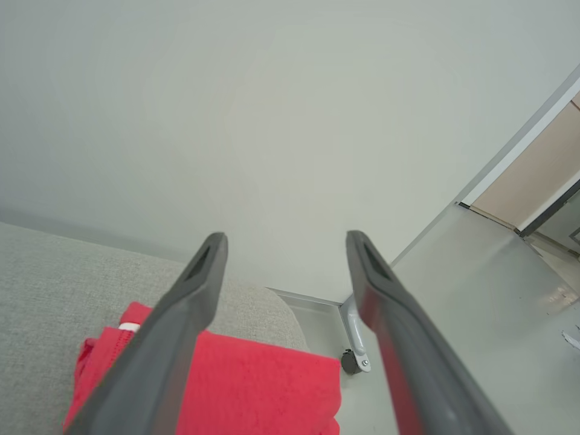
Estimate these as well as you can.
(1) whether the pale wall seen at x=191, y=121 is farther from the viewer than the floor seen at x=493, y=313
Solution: No.
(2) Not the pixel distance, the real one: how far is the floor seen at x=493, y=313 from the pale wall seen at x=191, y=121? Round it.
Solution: 213 centimeters.
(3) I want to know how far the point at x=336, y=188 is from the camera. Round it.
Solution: 65 centimeters.
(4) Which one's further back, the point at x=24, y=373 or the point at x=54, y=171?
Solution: The point at x=54, y=171.
